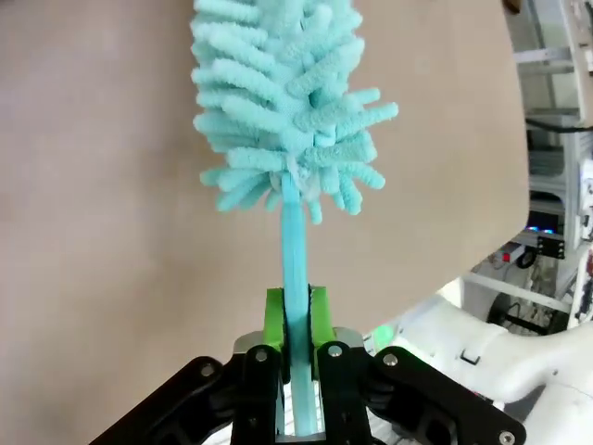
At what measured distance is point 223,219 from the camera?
0.260 metres

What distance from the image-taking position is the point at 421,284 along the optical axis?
1.257 feet

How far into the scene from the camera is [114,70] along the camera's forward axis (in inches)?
7.89

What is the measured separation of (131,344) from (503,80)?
0.579 metres

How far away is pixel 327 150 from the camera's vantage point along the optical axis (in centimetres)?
11.9

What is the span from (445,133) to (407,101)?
0.071 m

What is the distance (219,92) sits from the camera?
0.362 ft

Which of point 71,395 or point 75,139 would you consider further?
point 71,395

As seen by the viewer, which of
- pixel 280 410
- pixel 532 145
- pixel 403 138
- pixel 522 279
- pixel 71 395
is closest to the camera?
pixel 280 410

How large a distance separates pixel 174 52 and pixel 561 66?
2655mm

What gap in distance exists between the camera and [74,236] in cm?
20.8

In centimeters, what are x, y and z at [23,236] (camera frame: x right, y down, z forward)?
(-20.0, 0.7, 18.8)

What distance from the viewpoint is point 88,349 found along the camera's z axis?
0.223 metres

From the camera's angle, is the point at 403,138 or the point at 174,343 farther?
the point at 403,138

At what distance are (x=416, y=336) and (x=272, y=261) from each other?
1.214 ft

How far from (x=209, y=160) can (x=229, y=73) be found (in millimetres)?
152

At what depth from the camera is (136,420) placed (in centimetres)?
8.0

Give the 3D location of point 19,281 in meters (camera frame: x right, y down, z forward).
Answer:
(-0.210, 0.041, 0.190)

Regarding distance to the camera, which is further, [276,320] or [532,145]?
[532,145]

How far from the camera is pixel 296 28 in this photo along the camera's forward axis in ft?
0.353

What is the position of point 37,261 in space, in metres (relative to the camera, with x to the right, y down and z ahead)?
(-0.193, 0.026, 0.196)

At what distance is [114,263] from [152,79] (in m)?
0.140

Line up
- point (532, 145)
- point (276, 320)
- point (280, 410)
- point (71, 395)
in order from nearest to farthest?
point (280, 410), point (276, 320), point (71, 395), point (532, 145)
